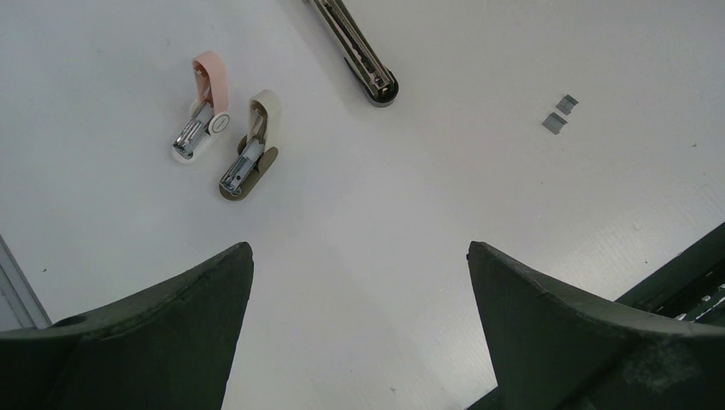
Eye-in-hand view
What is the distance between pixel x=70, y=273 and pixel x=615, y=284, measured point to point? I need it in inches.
20.0
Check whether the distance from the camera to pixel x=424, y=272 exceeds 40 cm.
No.
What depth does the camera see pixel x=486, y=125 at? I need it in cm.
34.7
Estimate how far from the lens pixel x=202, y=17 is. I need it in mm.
369
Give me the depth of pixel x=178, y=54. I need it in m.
0.366
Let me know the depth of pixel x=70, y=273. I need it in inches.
13.8
